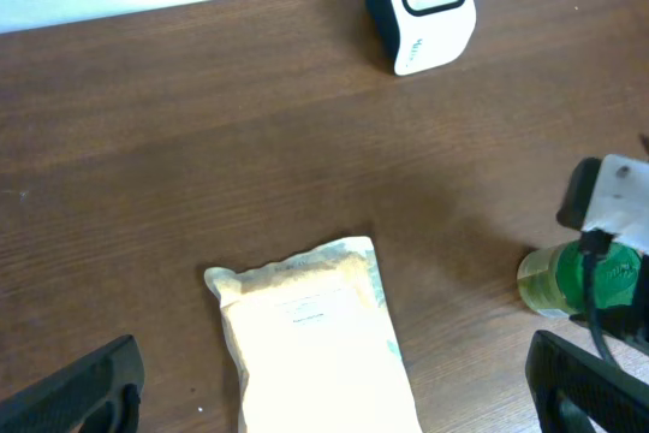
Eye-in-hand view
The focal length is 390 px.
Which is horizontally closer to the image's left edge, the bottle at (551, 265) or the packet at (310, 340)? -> the packet
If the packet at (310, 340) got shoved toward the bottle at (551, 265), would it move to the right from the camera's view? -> yes
